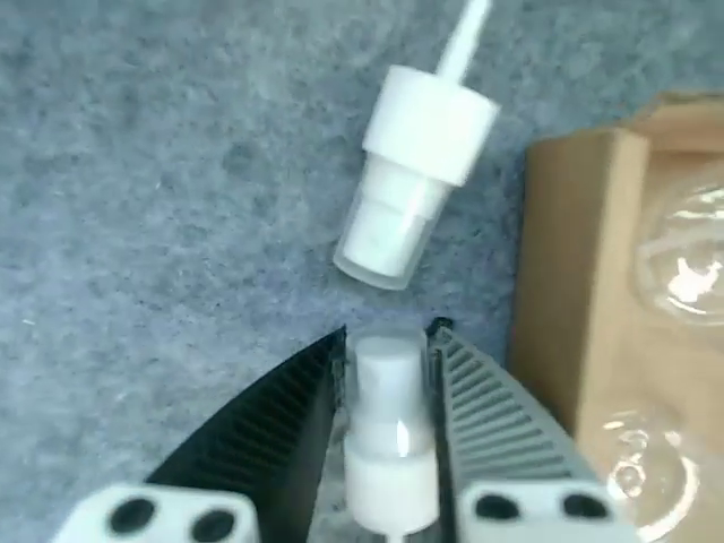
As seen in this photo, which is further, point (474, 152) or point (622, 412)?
point (622, 412)

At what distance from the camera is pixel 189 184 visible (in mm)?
112

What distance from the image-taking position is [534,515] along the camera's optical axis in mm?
72

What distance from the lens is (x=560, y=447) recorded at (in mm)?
87

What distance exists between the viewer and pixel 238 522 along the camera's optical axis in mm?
73

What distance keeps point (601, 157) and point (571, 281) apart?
0.066 feet

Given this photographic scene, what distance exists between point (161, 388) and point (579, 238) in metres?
0.099

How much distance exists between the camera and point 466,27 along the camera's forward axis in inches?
3.71

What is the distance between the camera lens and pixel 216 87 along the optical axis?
0.108m

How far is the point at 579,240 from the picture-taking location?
0.264 feet

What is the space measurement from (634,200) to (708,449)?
0.088 meters

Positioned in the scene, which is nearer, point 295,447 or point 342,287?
point 295,447

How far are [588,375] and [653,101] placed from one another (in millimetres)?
65

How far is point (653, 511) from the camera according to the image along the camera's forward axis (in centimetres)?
12.9

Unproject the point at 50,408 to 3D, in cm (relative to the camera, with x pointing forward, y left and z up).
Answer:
(12.5, 7.6, -3.3)

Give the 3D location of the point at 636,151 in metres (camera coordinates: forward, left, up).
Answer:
(0.072, -0.038, 0.017)

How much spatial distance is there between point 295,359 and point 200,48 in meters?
0.069

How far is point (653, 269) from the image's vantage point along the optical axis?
114 millimetres

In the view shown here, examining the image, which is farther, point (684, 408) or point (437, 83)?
point (684, 408)

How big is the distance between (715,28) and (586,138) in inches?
2.14

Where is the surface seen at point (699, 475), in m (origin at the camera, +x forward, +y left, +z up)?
(0.126, -0.084, -0.051)
